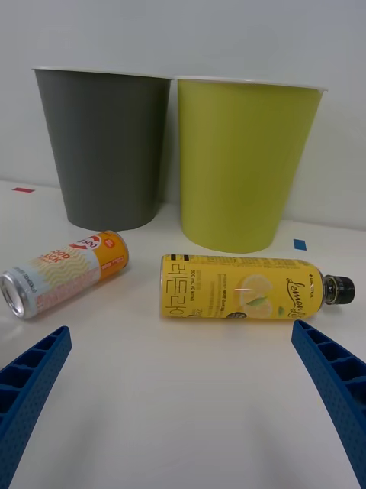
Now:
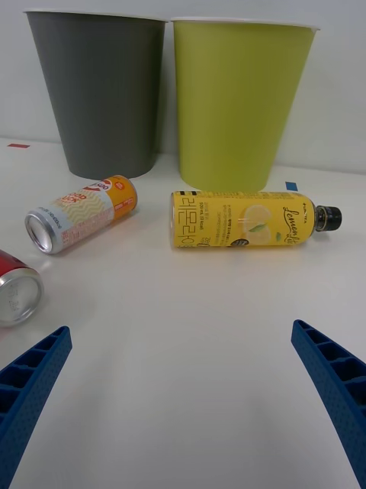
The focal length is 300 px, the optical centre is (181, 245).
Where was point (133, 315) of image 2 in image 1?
[101, 406]
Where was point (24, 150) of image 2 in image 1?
[28, 194]
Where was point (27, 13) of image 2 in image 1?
[35, 70]
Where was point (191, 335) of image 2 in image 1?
[166, 440]
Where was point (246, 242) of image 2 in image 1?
[244, 315]
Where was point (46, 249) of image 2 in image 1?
[19, 313]
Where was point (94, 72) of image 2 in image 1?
[95, 126]
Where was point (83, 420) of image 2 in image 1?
out of view
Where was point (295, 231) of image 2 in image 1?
[300, 305]
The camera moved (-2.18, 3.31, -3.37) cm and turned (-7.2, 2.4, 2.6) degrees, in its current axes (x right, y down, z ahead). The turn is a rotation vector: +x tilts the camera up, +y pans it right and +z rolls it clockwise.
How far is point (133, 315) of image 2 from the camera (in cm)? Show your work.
Same point in image 1: (101, 406)
Lens distortion: small
Corrected for the turn = (101, 406) rotated by (7.2, -2.4, -2.6) degrees = (99, 365)
Disparity in y = 365 - 315 = 50 px
Pixels from centre = 365 - 245 = 120 px
Depth = (focal length * move down - pixels from centre * move ahead) / disparity = (300 * 3.31 - 120 * (-3.37)) / 50 = (993 - (-404.4)) / 50 = 1397.4 / 50 = 27.9 cm
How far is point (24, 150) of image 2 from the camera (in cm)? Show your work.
Same point in image 1: (28, 194)
Lens distortion: small
Corrected for the turn = (28, 194) rotated by (7.2, -2.4, -2.6) degrees = (4, 160)
Disparity in x = 4 - 24 = -20 px
Pixels from centre = 4 - 181 = -177 px
Depth = (focal length * move right - pixels from centre * move ahead) / disparity = (300 * (-2.18) - (-177) * (-3.37)) / (-20) = (-654 - 596.49) / (-20) = -1250.49 / (-20) = 62.5 cm
